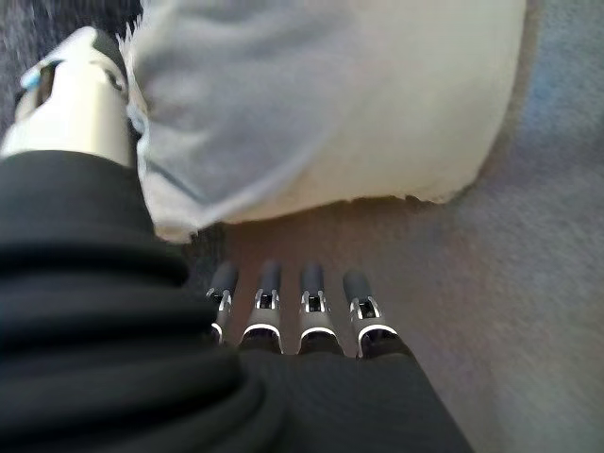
camera to point (430, 369) distance pls
In cm, please.
38.7

